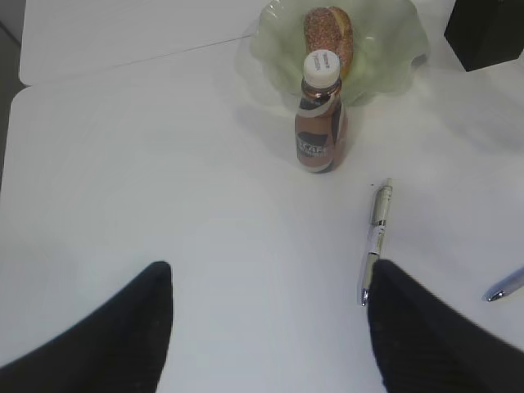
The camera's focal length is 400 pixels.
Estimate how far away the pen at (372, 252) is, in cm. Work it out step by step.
Actual size ~ 14.8 cm
Edges: (362, 305), (386, 179)
Size in the image = sqrt((386 - 362)**2 + (305 - 179)**2) = 128 px
Distance from the camera = focal length * actual size / size in the image = 400 * 14.8 / 128 = 46.2 cm
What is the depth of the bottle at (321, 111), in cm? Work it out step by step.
Actual size ~ 4.7 cm
Edges: (298, 111), (345, 111)
Size in the image = 345 - 298 = 47 px
Distance from the camera = focal length * actual size / size in the image = 400 * 4.7 / 47 = 40.0 cm
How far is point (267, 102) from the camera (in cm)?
54.2
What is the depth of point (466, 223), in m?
0.438
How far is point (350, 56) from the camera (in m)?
0.516
